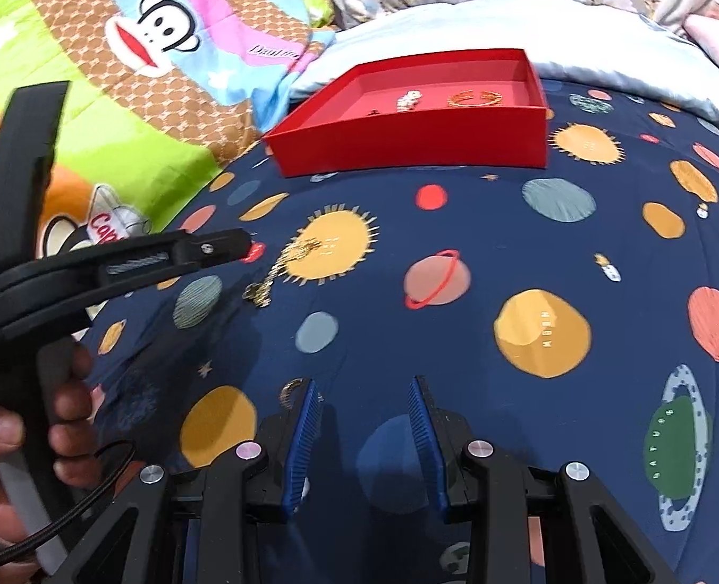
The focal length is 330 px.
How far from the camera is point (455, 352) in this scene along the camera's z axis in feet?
0.479

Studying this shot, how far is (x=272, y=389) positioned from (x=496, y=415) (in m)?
0.111

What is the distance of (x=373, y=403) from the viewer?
14.3cm

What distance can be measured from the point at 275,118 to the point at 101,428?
0.492m

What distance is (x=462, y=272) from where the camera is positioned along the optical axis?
173 mm

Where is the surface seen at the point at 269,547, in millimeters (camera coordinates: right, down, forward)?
(-41, 113, 110)

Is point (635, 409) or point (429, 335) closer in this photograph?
point (635, 409)

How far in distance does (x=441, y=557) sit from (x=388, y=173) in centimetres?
25.3

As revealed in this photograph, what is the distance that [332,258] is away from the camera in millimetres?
213

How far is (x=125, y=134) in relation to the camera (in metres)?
0.328

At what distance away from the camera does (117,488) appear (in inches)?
5.68

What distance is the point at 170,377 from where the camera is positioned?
0.192m

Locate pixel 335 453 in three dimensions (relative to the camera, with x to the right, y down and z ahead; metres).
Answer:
(-0.011, 0.071, 0.133)

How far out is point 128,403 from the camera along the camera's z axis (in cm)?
18.9

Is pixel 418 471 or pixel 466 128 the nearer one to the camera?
pixel 418 471

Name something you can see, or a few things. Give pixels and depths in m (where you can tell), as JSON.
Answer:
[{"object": "bright cartoon-print quilt", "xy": [111, 83]}, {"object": "red tray", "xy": [404, 146], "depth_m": 0.237}, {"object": "gold chain", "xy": [268, 282]}]

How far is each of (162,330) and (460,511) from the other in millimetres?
244

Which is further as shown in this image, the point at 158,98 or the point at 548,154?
the point at 158,98
